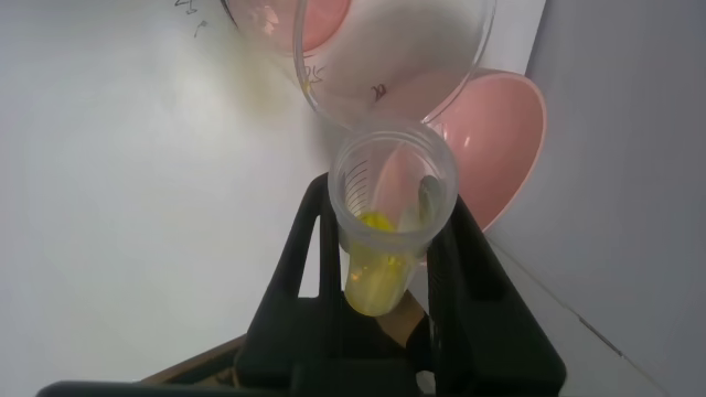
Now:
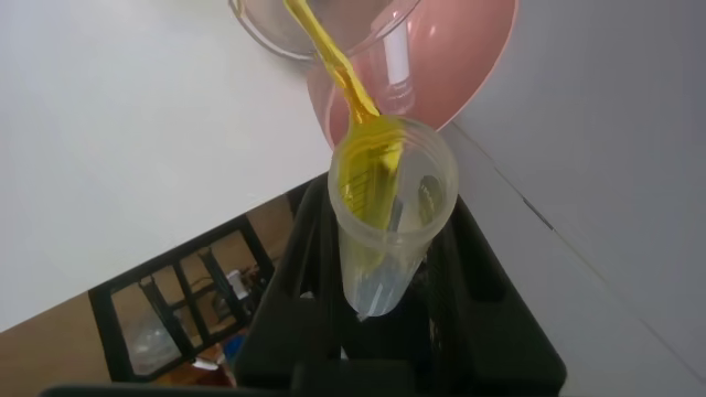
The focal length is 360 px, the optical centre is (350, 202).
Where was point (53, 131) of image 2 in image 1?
[114, 215]
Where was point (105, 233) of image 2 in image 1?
[133, 328]
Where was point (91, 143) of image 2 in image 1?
[143, 230]
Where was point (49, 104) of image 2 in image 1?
[117, 189]
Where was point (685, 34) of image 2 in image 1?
out of view
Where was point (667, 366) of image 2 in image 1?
out of view
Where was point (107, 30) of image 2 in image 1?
[182, 128]
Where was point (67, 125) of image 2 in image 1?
[127, 210]
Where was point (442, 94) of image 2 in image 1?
[480, 199]
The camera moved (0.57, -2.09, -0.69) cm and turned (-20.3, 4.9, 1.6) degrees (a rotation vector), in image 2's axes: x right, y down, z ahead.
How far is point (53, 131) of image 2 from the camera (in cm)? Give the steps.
Match in image 1: (114, 215)
Lens distortion: small
Without the rotation = (114, 215) rotated by (20.3, -4.9, -1.6) degrees = (52, 88)
Parallax in y = 88 - 131 = -43 px
Pixels from centre = 88 - 202 = -114 px
Depth = (focal length * move down - pixels from centre * move ahead) / parallax = (360 * (-2.09) - (-114) * (-0.69)) / (-43) = (-752.4 - 78.66) / (-43) = -831.06 / (-43) = 19.3 cm
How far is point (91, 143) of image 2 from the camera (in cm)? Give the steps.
Match in image 1: (143, 230)
Lens distortion: small
Without the rotation = (143, 230) rotated by (20.3, -4.9, -1.6) degrees = (91, 105)
Parallax in y = 105 - 143 = -38 px
Pixels from centre = 105 - 202 = -97 px
Depth = (focal length * move down - pixels from centre * move ahead) / parallax = (360 * (-2.09) - (-97) * (-0.69)) / (-38) = (-752.4 - 66.93) / (-38) = -819.33 / (-38) = 21.6 cm
